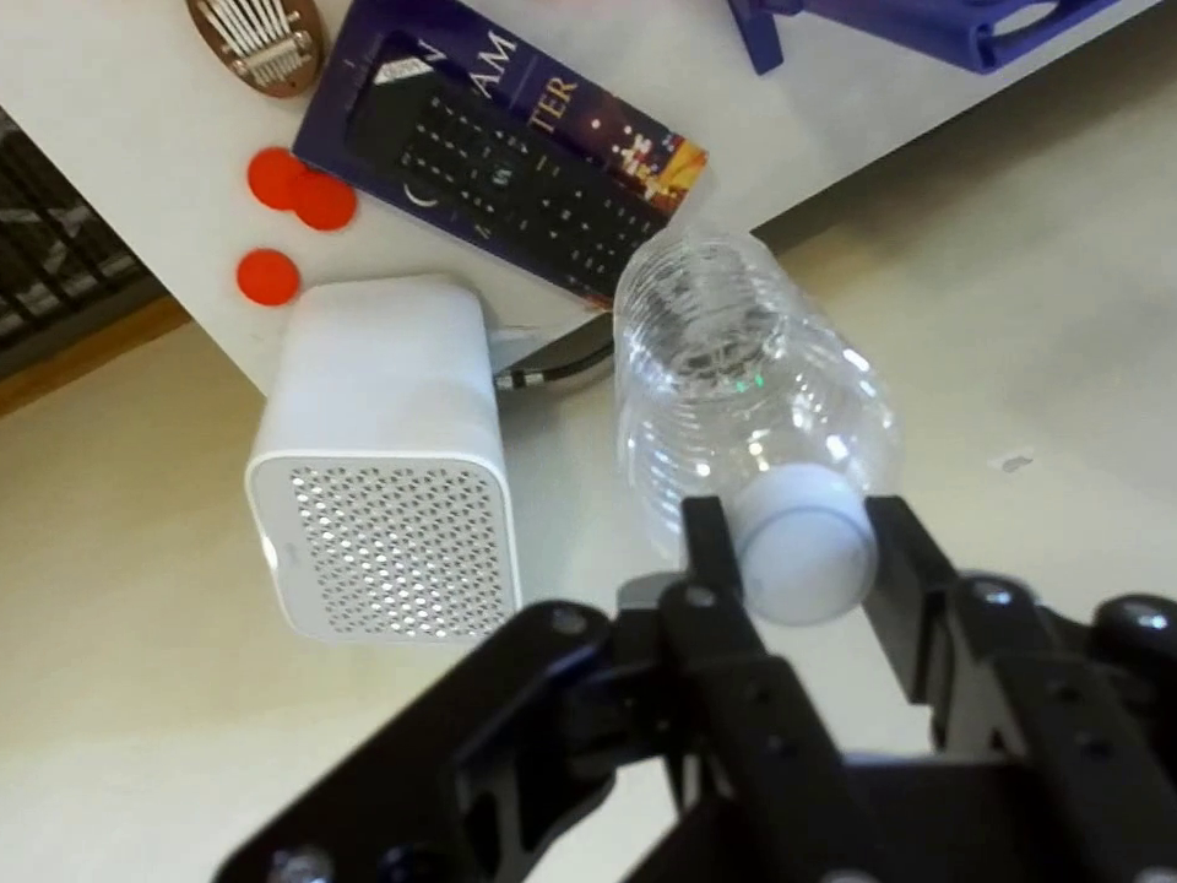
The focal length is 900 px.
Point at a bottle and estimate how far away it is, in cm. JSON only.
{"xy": [759, 421], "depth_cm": 19.5}
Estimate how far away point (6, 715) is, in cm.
62.6
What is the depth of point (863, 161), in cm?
54.7
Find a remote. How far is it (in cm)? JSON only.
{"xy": [438, 139], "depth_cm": 43.2}
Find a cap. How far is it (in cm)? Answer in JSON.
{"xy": [803, 535], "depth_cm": 16.0}
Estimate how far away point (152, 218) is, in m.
0.47
